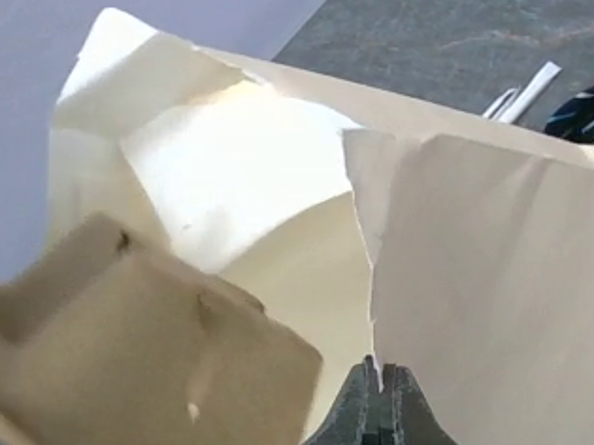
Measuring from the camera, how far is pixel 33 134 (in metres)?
0.813

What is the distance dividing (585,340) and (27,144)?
29.01 inches

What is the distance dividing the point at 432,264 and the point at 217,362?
59 mm

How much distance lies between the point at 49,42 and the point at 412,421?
2.496 ft

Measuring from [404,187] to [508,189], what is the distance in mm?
27

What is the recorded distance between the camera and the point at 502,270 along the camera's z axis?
0.537ft

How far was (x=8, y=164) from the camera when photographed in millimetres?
810

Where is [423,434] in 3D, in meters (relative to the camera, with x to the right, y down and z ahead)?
(0.018, 0.030, 0.101)

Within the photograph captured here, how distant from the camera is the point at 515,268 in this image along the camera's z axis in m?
0.165

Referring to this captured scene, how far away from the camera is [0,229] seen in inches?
32.66

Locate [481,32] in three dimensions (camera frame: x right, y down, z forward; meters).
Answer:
(0.183, -0.186, 0.724)

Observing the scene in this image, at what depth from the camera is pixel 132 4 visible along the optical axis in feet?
2.714

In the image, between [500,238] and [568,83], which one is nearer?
[500,238]

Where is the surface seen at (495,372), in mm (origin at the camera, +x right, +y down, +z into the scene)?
(45, 34, 164)

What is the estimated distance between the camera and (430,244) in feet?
0.512

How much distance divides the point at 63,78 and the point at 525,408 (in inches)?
28.67

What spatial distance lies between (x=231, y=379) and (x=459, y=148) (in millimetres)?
78

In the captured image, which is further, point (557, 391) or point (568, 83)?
point (568, 83)

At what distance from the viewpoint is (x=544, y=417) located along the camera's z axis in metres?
0.171

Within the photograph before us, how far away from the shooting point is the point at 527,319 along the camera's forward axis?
0.547 feet
